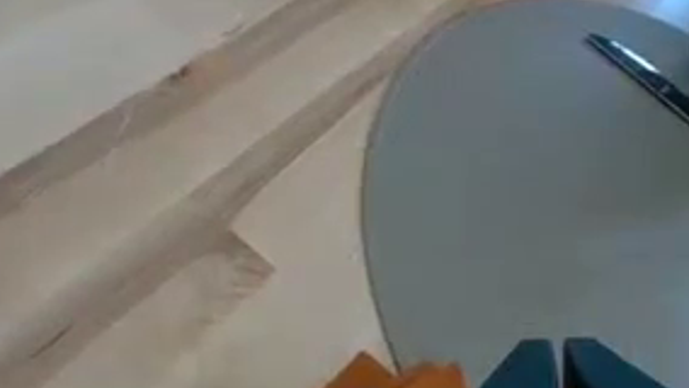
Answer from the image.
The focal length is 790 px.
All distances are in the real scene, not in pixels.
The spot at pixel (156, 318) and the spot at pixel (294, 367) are 2 inches apart.
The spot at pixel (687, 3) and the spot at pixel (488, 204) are 11 inches apart.
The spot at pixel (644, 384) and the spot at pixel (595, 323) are 10 inches apart.
